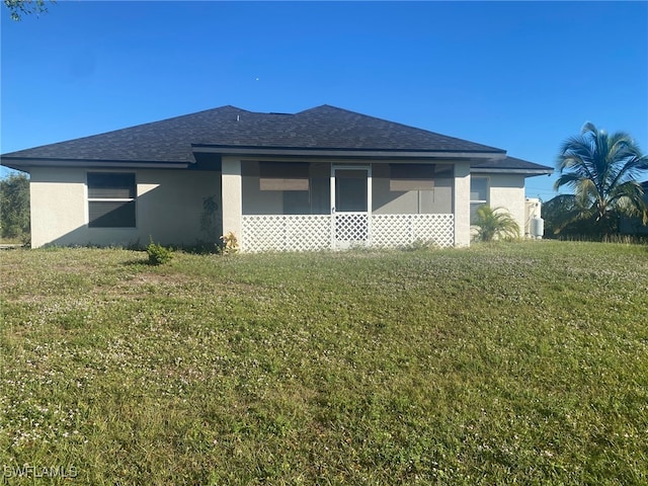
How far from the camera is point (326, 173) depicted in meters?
14.2

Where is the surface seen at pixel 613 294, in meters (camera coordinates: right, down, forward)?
(4.49, 0.79, 6.22)

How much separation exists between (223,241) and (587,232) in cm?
1660

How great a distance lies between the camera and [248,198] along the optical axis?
45.4 feet

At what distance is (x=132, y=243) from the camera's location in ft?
41.6

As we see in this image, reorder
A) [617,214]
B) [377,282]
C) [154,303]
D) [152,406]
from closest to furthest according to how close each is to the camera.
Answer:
[152,406] < [154,303] < [377,282] < [617,214]

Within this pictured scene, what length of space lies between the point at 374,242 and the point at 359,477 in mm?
9303

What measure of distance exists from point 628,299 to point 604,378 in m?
2.84

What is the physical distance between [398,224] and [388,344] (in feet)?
25.3

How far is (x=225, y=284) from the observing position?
6797mm

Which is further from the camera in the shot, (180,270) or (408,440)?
(180,270)

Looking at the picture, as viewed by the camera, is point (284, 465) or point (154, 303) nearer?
point (284, 465)

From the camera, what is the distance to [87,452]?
2775 mm

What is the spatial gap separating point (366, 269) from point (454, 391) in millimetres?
4358

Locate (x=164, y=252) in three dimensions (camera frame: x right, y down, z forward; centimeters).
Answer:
(-325, 20, 816)

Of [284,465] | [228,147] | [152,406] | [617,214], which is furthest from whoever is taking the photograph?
[617,214]

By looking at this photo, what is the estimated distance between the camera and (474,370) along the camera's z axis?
13.1 ft

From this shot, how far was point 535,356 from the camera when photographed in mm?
4238

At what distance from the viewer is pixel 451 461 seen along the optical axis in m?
2.79

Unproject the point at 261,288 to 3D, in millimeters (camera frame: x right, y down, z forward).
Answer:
(-1018, 737, 6547)

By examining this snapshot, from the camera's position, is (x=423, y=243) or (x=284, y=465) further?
(x=423, y=243)

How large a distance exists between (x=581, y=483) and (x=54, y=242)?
14.1 m

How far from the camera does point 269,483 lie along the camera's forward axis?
8.46 feet
